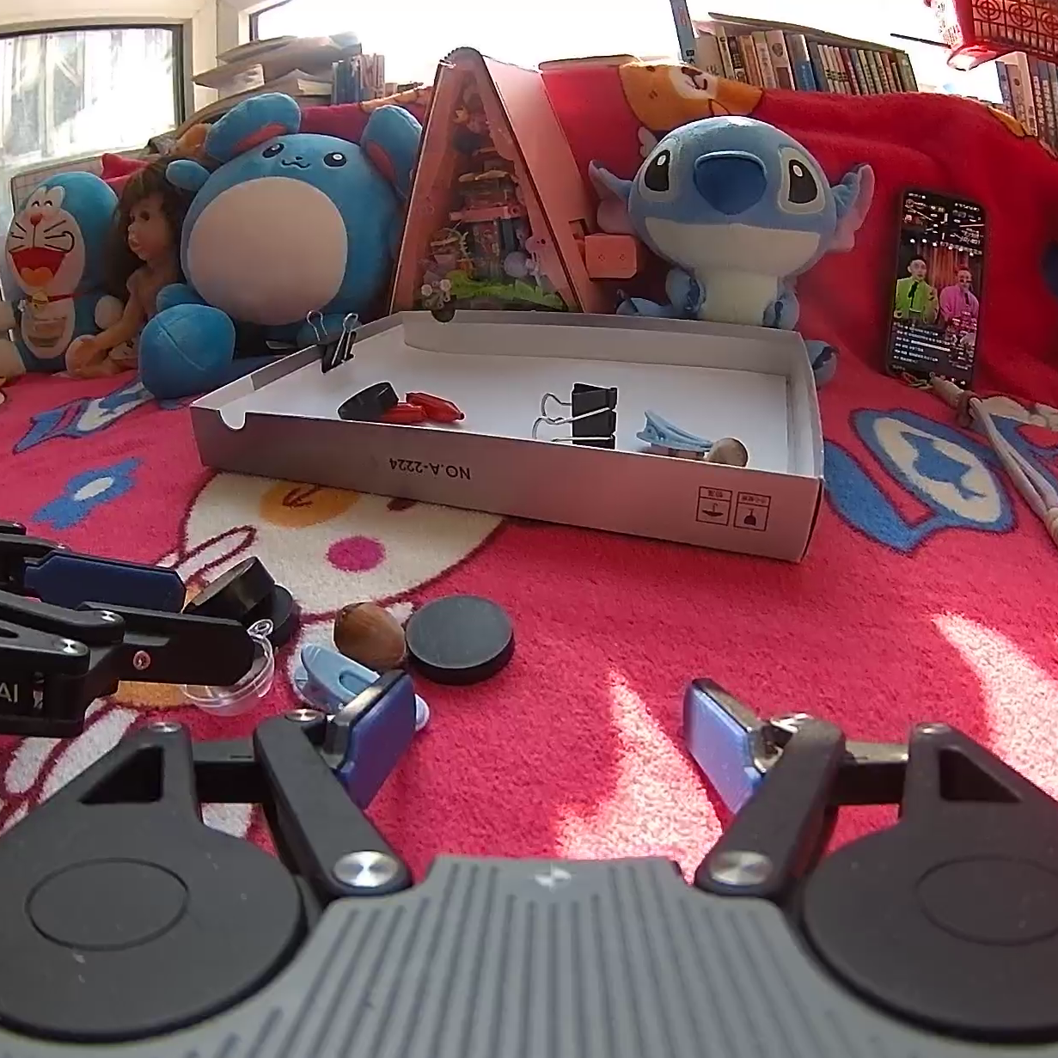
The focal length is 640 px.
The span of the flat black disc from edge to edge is 1.3 inches.
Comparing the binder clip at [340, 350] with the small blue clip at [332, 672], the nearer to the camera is the small blue clip.
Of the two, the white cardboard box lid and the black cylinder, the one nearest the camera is the black cylinder.
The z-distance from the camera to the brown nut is 7.0 inches.
